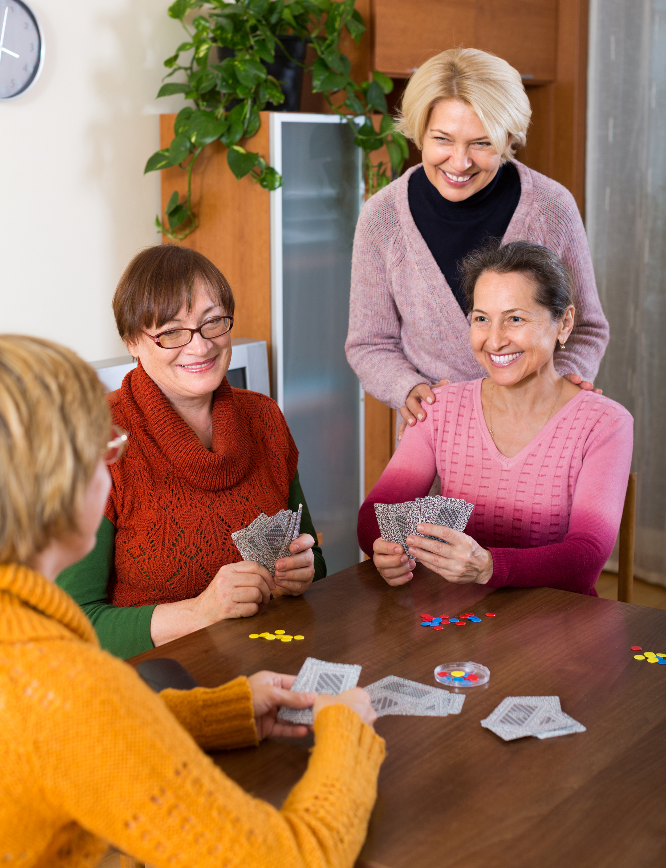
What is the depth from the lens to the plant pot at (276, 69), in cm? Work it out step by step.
Edges: (217, 55), (305, 55)
Actual size across the line of sight ≈ 32.9 cm
Apparent size = 305 - 217 = 88 px
Focal length ≈ 890 px
Depth = focal length · actual size / apparent size = 890 · 32.9 / 88 = 332.7 cm
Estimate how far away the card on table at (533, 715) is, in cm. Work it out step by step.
Edges: (482, 726), (576, 721)
Actual size across the line of sight ≈ 12.4 cm
Apparent size = √((576 - 482)² + (726 - 721)²) = 94 px
Depth = focal length · actual size / apparent size = 890 · 12.4 / 94 = 117.4 cm
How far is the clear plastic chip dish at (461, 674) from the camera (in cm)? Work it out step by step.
Edges: (434, 675), (489, 674)
Actual size across the line of sight ≈ 8.1 cm
Apparent size = √((489 - 434)² + (675 - 674)²) = 55 px
Depth = focal length · actual size / apparent size = 890 · 8.1 / 55 = 131.1 cm
